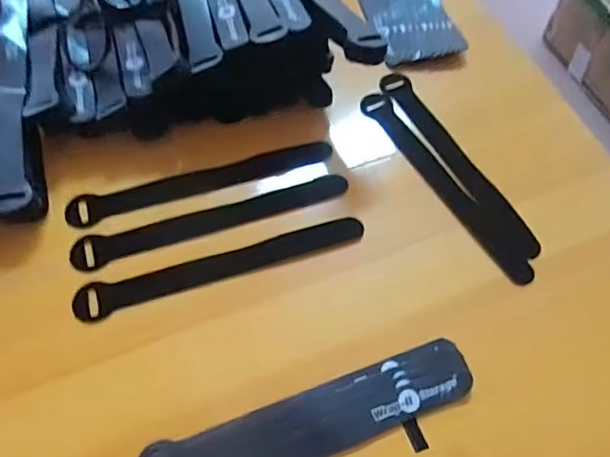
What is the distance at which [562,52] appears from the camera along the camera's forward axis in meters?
1.19

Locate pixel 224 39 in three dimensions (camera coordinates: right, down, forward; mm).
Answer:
(-56, -134, 382)

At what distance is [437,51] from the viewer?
0.47m

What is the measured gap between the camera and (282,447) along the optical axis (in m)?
0.32

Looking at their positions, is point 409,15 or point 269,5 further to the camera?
point 409,15

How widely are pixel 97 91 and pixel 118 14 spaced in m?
0.07

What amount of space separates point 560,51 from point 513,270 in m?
1.03

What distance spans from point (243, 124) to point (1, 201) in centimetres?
18.0

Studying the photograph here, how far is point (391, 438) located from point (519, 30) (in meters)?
1.91

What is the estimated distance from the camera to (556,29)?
1175 millimetres

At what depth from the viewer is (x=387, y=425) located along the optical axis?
321 millimetres

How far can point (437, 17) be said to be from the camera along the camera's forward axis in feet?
1.64

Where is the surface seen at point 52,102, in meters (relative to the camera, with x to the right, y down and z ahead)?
(-0.175, -0.088, 0.383)

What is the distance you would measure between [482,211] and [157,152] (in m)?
0.25

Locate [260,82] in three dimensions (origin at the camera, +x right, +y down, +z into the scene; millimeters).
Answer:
(-35, -117, 430)

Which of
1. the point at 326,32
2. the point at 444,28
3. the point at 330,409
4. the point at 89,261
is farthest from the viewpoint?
the point at 444,28

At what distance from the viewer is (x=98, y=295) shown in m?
0.36

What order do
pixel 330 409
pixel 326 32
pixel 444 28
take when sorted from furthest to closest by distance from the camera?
pixel 444 28 > pixel 326 32 > pixel 330 409

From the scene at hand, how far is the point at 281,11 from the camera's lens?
1.274ft

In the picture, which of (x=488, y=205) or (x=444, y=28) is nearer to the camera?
(x=488, y=205)

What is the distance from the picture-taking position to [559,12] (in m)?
1.15

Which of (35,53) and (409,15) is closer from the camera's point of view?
(35,53)

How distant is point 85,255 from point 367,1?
345mm
